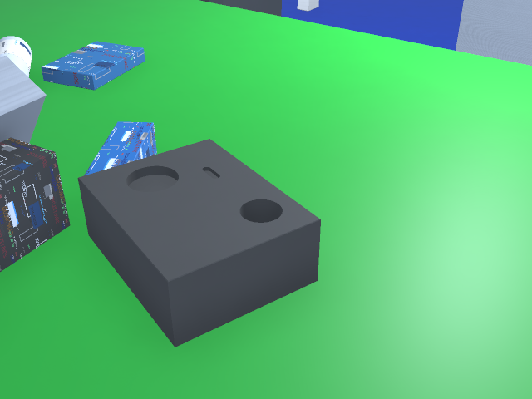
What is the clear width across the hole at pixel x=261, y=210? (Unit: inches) 1.2
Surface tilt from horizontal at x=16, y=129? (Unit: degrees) 56
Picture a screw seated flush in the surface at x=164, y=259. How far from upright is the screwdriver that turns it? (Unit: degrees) 0
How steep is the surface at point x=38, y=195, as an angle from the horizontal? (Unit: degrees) 90
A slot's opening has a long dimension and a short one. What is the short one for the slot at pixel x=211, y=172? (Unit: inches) 0.3
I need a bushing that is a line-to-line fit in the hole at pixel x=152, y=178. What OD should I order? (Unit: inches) 1.6
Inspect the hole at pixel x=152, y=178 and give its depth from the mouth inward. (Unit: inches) 0.3
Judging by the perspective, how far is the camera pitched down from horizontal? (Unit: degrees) 32
